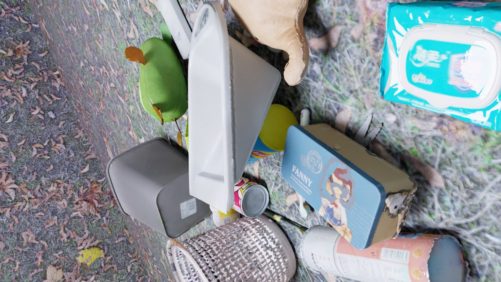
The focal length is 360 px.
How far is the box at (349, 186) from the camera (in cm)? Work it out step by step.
Edge pixels: (284, 146), (403, 221)
Actual span: about 17.3 cm
Apparent span = sqrt((403 - 284)^2 + (221 - 146)^2) = 141 px
Distance = focal length * actual span / apparent span = 360 * 17.3 / 141 = 44.2 cm
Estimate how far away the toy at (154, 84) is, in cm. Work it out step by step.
Edge pixels: (145, 40), (181, 145)
Actual span: about 22.8 cm
Apparent span = sqrt((181 - 145)^2 + (145 - 40)^2) = 111 px
Distance = focal length * actual span / apparent span = 360 * 22.8 / 111 = 73.9 cm
